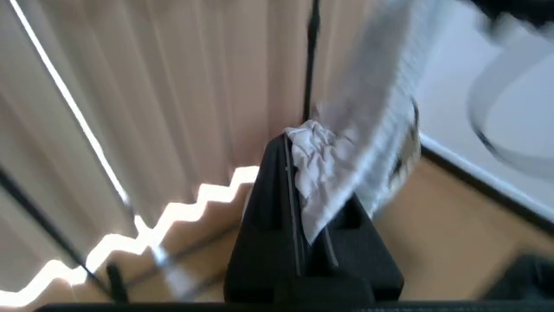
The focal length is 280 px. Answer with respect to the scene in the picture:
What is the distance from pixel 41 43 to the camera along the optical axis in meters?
0.614

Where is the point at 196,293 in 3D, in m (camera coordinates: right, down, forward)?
(-0.267, 0.488, 0.982)

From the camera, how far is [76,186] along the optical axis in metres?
0.886

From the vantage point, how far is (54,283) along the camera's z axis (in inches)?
39.06

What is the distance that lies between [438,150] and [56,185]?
162.2 cm

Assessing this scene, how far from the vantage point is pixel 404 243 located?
3.665ft

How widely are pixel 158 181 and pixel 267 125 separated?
48.3 centimetres

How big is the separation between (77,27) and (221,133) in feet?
1.710

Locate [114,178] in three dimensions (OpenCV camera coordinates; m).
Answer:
(-0.511, 0.079, 0.911)

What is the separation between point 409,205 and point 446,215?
0.512ft

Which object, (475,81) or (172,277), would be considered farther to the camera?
(475,81)

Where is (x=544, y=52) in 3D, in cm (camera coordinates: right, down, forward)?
(99.6, -37.1, 101.5)

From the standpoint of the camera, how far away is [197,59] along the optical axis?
2.735ft

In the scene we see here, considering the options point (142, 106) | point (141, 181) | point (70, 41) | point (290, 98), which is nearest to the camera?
point (70, 41)

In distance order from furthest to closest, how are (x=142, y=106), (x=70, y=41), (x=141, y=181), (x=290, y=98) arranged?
(x=290, y=98) → (x=141, y=181) → (x=142, y=106) → (x=70, y=41)

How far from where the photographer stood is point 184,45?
801 mm

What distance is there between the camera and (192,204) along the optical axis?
119.6cm

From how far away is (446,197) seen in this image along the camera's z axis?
129.2cm

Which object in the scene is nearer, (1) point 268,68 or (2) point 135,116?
(2) point 135,116

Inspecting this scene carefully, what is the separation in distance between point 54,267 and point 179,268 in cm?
43.0

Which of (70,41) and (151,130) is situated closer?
(70,41)

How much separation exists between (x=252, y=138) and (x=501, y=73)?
105.3cm

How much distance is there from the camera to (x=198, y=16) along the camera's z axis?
2.497ft
